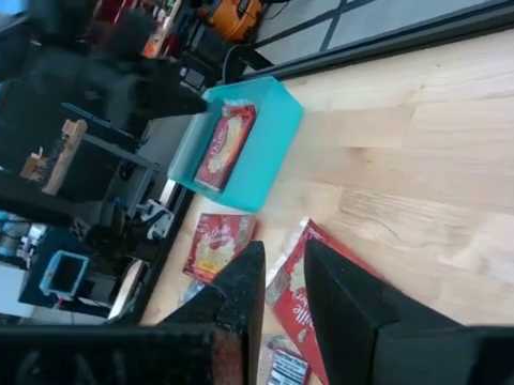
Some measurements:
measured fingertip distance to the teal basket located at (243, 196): 35.5 centimeters
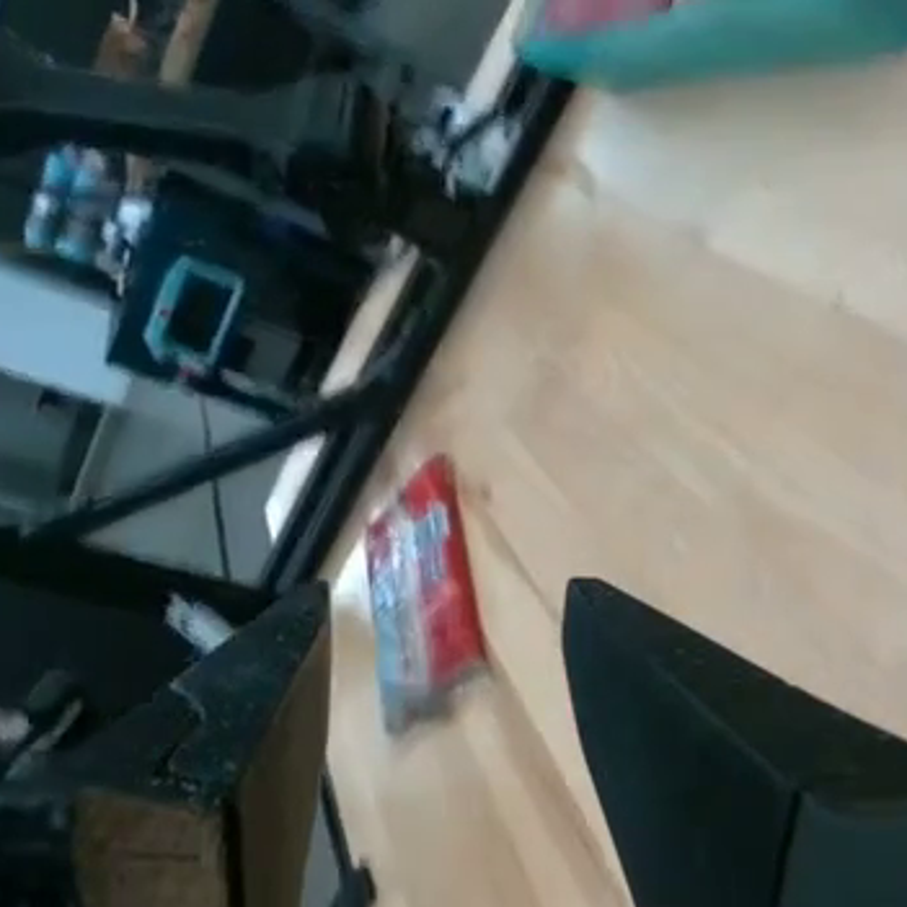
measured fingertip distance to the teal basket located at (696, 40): 39.3 centimeters
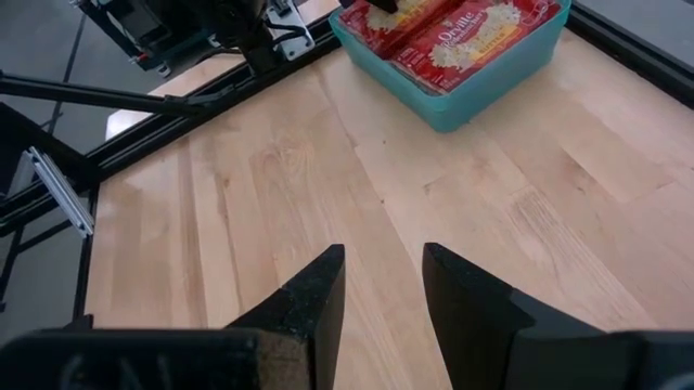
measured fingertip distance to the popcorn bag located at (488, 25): 38.8 centimeters
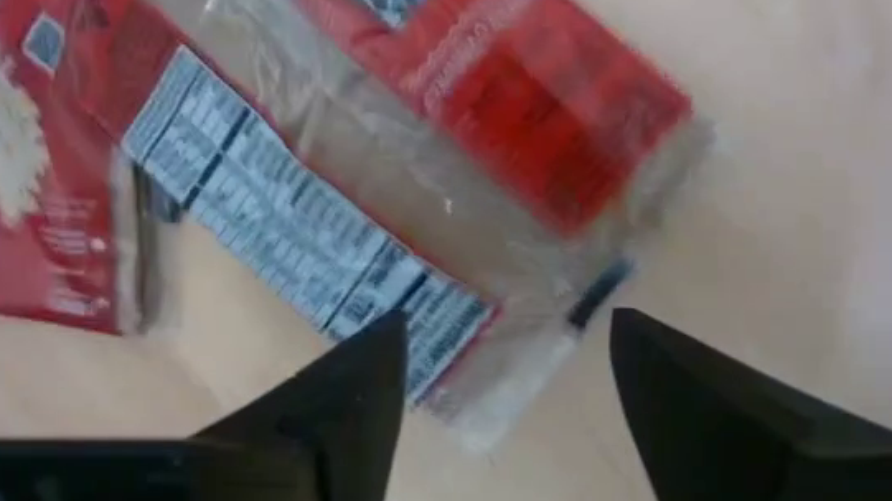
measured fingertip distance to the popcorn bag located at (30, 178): 15.9 centimeters
